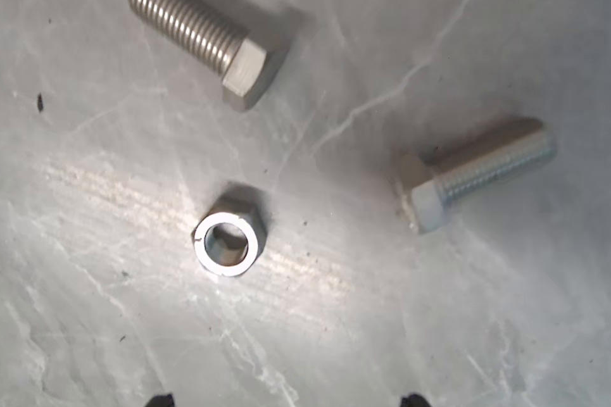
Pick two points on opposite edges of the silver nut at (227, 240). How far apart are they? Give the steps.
True size: about 2.8 cm
Edges: (205, 269), (255, 206)
Apparent size = sqrt((255 - 205)^2 + (269 - 206)^2) = 80 px
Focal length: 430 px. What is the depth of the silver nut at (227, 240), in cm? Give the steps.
Depth = focal length * true size / apparent size = 430 * 2.8 / 80 = 15.1 cm
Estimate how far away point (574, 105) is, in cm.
14.3
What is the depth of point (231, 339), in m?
0.18
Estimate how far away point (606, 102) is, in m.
0.14
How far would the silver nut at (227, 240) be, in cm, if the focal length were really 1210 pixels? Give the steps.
Depth = focal length * true size / apparent size = 1210 * 2.8 / 80 = 42.4 cm
